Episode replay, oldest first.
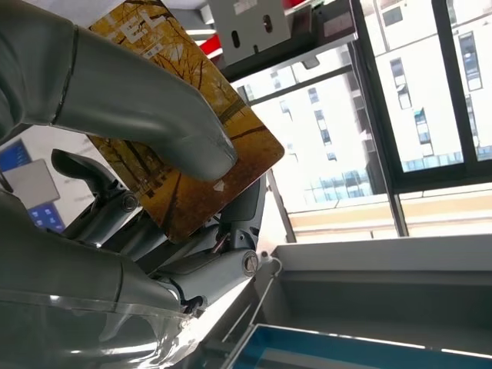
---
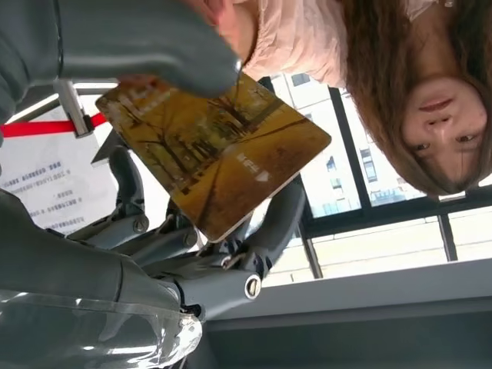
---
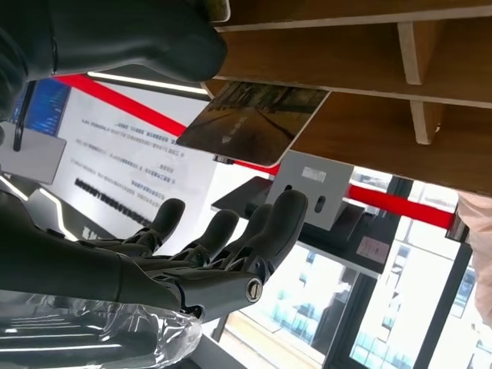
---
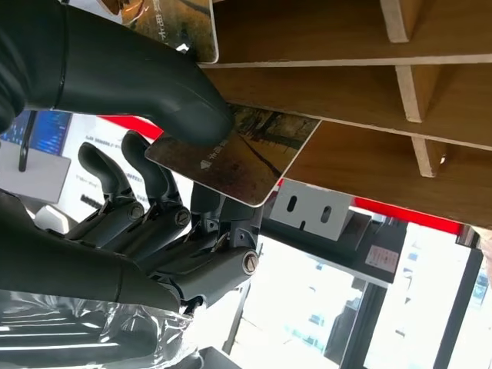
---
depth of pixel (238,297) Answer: 4.07 m.
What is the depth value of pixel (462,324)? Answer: I'd estimate 3.03 m.
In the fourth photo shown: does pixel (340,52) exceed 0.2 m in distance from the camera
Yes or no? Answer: No
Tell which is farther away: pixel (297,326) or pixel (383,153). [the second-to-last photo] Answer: Pixel (297,326) lies farther out.
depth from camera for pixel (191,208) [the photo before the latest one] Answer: Maybe 3.28 m.
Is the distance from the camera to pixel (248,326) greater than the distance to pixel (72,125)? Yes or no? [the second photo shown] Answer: Yes
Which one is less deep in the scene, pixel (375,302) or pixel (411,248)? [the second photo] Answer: Pixel (375,302) is closer.
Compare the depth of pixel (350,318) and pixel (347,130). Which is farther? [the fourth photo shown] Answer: Farther: pixel (350,318)
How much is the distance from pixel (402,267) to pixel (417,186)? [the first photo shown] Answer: Approximately 0.81 m.
